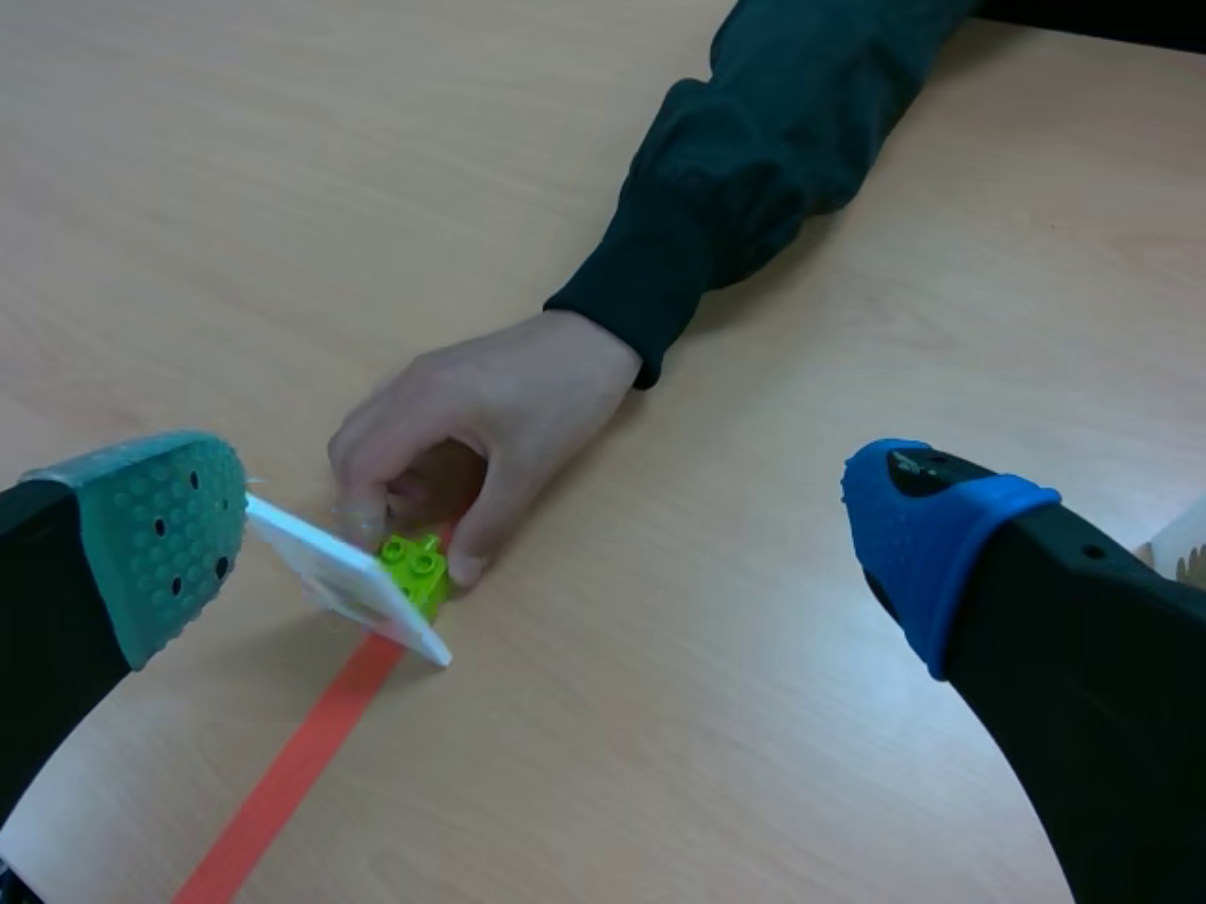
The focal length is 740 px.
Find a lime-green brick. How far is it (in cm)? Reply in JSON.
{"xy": [411, 571], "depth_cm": 32.6}
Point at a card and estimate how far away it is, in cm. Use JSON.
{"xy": [349, 575], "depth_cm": 25.9}
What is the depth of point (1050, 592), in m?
0.074
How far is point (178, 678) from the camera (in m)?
0.325
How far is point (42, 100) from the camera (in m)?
0.587
